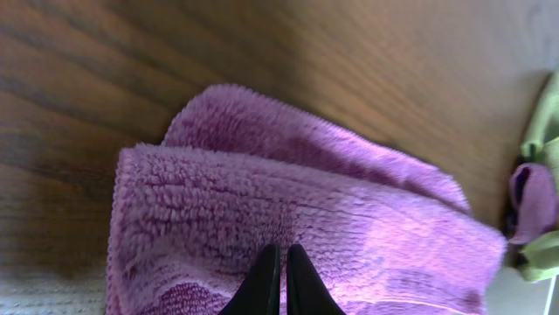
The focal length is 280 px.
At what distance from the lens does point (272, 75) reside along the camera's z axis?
0.411ft

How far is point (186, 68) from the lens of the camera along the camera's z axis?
0.103 meters

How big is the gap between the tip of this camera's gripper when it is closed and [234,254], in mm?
17

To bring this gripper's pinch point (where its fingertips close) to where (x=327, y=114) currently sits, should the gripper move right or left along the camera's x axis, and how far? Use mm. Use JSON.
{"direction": "right", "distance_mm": 25}

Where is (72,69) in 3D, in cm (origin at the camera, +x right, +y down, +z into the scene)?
(-6.2, -2.6, 8.3)

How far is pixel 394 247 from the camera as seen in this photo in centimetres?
16.5

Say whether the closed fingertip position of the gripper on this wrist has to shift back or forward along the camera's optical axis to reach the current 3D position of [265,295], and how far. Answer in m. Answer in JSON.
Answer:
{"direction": "back", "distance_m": 0.033}

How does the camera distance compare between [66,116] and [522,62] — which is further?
[522,62]

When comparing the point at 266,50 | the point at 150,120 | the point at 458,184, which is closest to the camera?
the point at 150,120

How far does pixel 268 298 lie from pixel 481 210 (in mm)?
340

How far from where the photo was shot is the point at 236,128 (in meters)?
0.111

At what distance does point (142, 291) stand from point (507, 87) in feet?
1.266

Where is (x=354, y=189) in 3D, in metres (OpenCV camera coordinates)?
(0.035, 0.015, 0.136)

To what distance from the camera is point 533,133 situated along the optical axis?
0.359 meters

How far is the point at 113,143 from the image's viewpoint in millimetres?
92

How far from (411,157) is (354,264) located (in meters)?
0.086

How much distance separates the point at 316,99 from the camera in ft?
0.468

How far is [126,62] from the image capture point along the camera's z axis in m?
0.091

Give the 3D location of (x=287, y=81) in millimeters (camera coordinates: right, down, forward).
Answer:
(3, -35, 131)

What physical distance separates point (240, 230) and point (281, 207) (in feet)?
0.061

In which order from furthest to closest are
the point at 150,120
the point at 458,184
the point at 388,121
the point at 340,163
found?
1. the point at 458,184
2. the point at 388,121
3. the point at 340,163
4. the point at 150,120

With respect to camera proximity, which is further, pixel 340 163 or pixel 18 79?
pixel 340 163

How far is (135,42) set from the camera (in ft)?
0.301

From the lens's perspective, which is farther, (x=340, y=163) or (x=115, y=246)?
(x=340, y=163)

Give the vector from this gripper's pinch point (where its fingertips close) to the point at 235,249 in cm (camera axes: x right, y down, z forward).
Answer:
(-1.6, -0.1, 0.6)

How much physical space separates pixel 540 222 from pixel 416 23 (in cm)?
33.8

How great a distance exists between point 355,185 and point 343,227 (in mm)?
21
